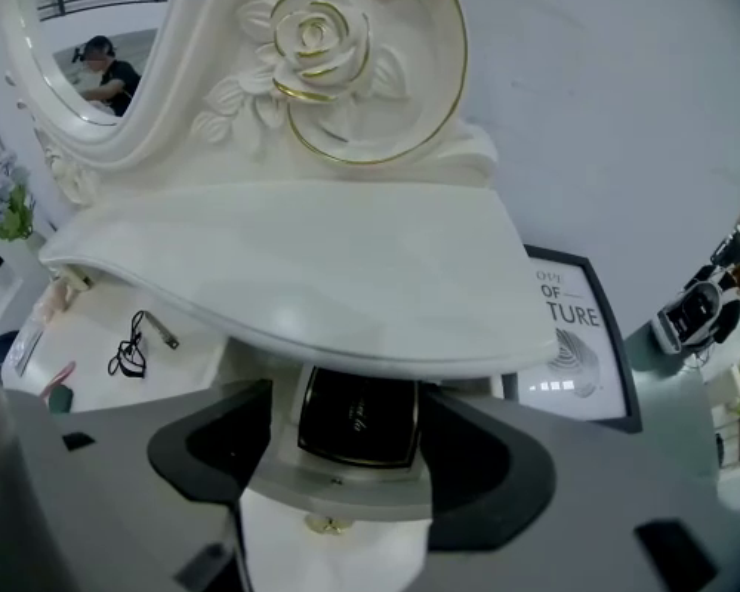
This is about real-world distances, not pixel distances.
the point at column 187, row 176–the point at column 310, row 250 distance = 19.2 centimetres.
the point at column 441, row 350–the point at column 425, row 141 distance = 12.9 centimetres.
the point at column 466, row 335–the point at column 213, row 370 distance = 12.9 centimetres.
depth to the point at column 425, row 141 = 12.6 centimetres.
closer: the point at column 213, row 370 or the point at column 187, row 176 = The point at column 213, row 370.
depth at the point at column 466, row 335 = 9.1 centimetres.
